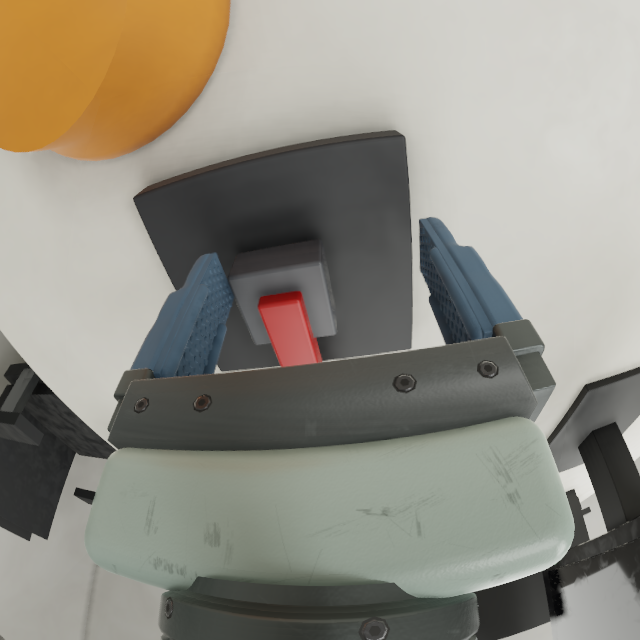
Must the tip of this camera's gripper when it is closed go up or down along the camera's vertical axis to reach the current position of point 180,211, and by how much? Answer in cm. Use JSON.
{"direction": "up", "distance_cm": 2.8}

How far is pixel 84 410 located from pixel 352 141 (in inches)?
16.80

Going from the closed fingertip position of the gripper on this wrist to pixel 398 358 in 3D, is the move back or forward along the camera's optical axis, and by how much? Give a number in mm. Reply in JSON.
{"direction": "back", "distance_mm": 84}

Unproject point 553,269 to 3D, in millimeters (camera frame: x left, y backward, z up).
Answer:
(-175, -197, 38)

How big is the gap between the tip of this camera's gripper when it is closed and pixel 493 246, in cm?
12.1

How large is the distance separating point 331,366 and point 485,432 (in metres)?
0.034

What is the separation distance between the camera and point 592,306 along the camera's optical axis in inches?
8.65

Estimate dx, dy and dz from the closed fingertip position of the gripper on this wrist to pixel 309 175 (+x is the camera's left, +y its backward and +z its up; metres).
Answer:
(0.005, 0.008, 0.040)

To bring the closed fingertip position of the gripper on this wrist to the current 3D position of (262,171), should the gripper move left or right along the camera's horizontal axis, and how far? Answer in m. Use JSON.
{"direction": "left", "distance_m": 0.027}

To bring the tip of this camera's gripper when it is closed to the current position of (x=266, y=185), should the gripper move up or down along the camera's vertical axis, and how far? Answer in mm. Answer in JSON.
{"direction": "up", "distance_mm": 36}

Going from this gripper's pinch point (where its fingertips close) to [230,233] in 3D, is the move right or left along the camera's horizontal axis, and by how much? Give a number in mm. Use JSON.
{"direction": "left", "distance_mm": 47}

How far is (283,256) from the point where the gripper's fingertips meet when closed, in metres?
0.019

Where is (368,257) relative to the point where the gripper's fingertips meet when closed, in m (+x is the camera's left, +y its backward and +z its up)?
(-0.027, -0.023, 0.005)

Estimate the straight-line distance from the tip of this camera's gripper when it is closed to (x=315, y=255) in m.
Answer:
0.003

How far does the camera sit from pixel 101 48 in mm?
66

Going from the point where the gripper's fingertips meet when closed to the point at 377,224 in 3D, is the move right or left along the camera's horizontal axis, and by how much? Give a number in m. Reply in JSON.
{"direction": "right", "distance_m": 0.030}

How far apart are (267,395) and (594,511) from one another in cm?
186.6

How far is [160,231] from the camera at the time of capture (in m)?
0.160

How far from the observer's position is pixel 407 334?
8.34 inches

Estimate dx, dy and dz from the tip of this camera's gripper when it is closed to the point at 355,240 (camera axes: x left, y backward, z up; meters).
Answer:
(-0.019, -0.016, 0.013)
